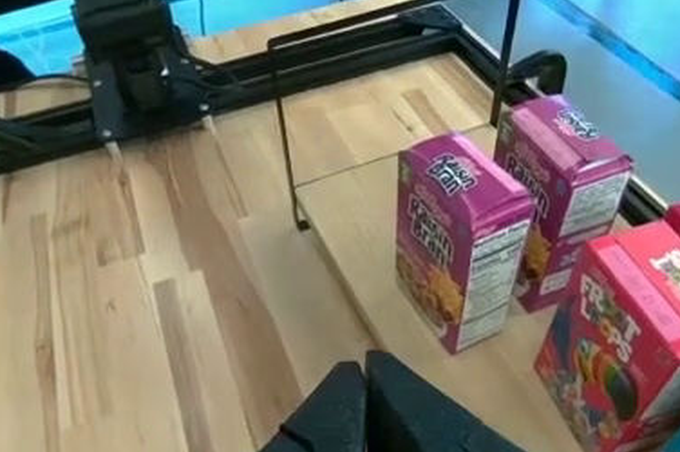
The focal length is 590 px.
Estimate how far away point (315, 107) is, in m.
0.669
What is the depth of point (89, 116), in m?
0.676
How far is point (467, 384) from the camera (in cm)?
37.7
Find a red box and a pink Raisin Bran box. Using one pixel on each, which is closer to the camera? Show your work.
Red box: at (651, 335), depth ≈ 25.5 cm
Pink Raisin Bran box: at (463, 203), depth ≈ 30.6 cm
Comparison: 25.5 < 30.6
Answer: red box
